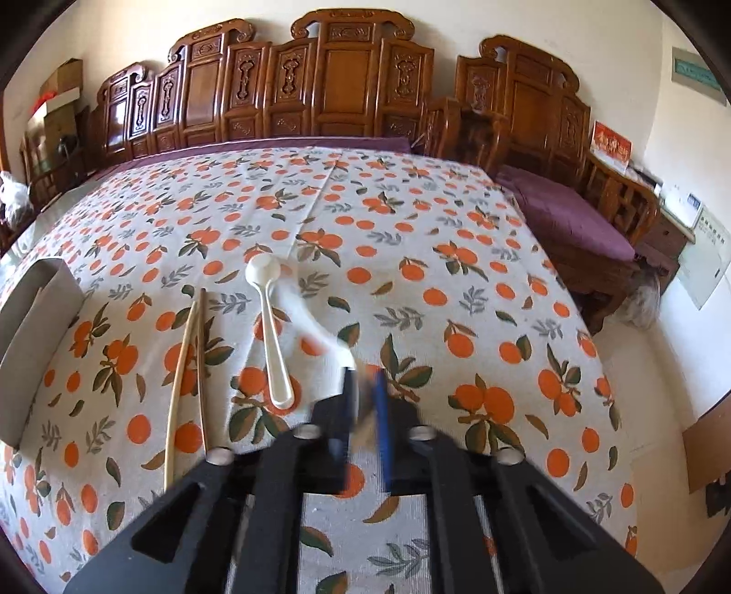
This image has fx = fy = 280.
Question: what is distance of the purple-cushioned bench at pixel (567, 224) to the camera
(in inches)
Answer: About 24.2in from the camera.

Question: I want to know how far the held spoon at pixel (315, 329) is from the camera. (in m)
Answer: Approximately 0.200m.

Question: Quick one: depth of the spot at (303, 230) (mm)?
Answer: I'd estimate 288mm.

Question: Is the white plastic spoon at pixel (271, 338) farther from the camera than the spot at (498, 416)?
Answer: Yes

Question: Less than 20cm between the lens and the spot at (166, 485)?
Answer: Yes

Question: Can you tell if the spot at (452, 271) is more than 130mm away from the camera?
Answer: Yes

